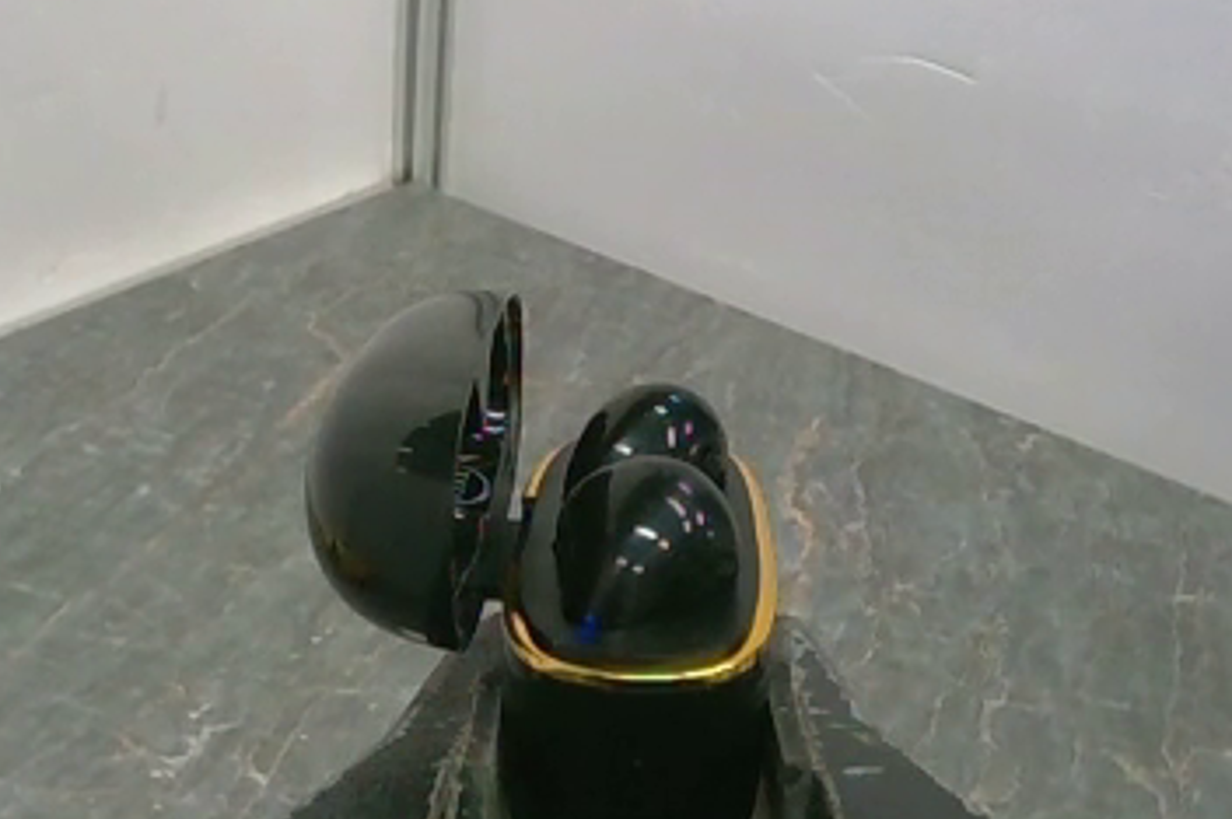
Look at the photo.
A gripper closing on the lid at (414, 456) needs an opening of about 16mm.
